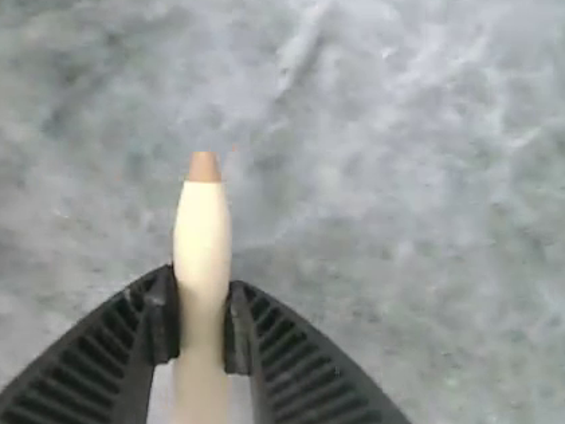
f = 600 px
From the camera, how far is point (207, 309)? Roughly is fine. approximately 12 centimetres
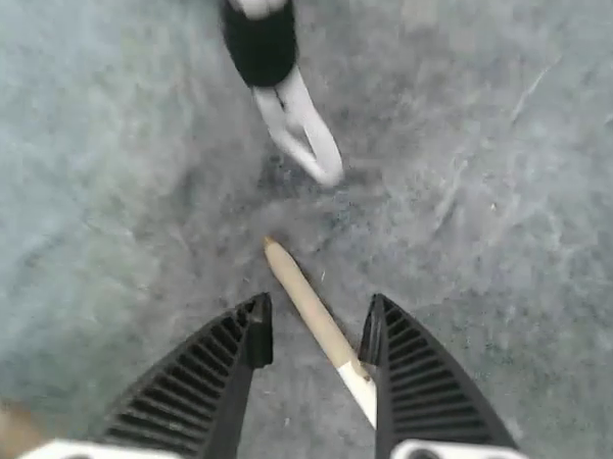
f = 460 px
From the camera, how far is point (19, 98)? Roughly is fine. approximately 24 centimetres
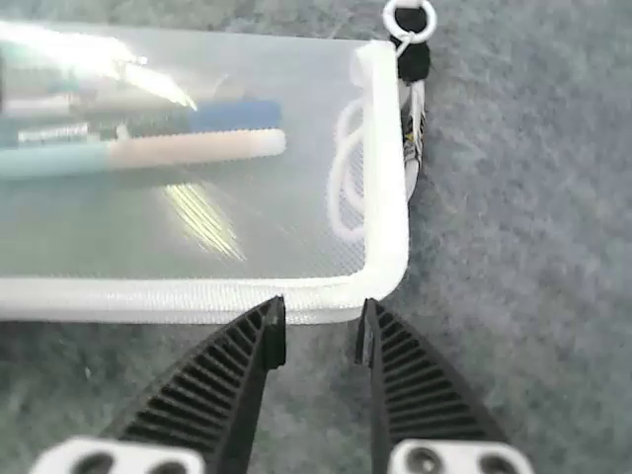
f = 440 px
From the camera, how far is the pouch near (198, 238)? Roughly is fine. approximately 19 centimetres
